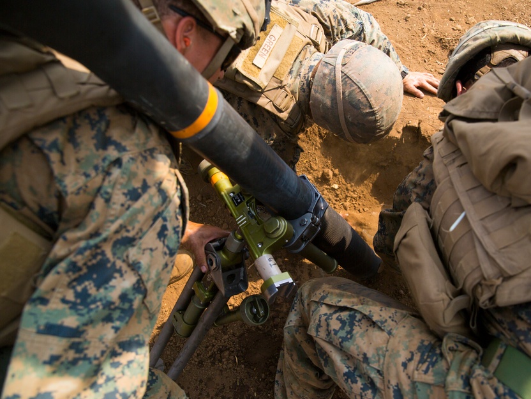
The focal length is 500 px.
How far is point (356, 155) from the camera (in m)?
1.76
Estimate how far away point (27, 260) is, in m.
0.80
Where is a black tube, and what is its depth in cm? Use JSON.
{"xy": [346, 246], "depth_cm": 130.0}
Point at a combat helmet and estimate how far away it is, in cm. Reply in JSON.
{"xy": [493, 39], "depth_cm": 123.4}
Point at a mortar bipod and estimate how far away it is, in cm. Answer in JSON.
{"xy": [210, 302], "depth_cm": 118.6}
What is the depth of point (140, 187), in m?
0.83
